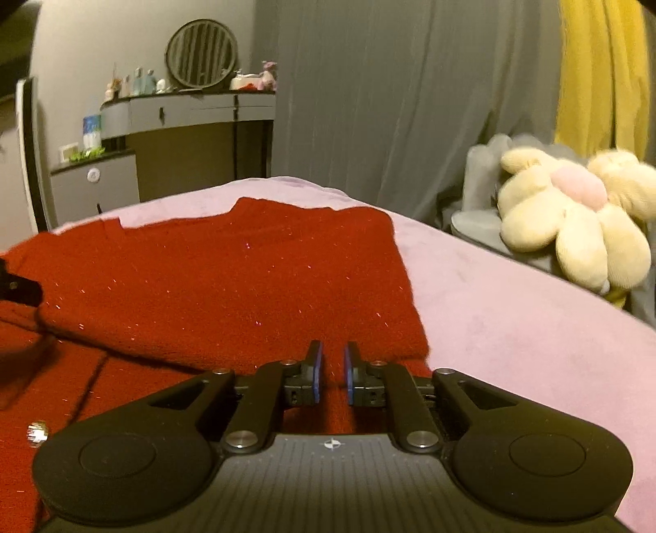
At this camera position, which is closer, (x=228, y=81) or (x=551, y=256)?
(x=551, y=256)

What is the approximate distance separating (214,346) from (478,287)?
0.239m

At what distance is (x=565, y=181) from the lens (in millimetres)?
553

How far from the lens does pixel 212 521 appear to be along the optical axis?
3.5 cm

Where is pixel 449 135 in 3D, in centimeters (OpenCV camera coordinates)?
(40.2, -50.5, 91.7)

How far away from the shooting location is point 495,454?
0.157ft

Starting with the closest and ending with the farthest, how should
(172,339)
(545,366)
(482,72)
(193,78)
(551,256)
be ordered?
1. (172,339)
2. (545,366)
3. (551,256)
4. (482,72)
5. (193,78)

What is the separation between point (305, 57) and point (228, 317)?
1.503 m

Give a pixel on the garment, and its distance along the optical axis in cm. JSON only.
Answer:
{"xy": [230, 287], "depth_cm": 18.4}

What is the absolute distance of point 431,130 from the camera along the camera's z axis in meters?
0.955

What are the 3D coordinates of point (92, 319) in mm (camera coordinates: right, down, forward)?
(-145, 23, 142)

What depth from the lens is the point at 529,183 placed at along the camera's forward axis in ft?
2.041

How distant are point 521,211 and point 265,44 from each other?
5.405ft

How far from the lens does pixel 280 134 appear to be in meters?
1.465

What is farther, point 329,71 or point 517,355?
point 329,71

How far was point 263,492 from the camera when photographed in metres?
0.043

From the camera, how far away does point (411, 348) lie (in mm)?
158

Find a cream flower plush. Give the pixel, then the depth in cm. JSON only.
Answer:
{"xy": [574, 222], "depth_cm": 49.5}

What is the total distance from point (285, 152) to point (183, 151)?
639mm
